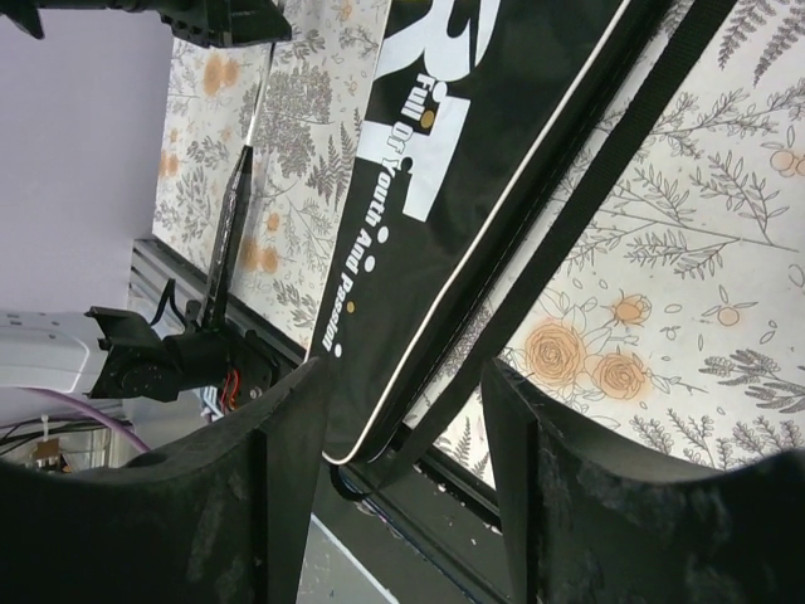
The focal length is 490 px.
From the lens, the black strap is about 25 cm away.
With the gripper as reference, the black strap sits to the right.
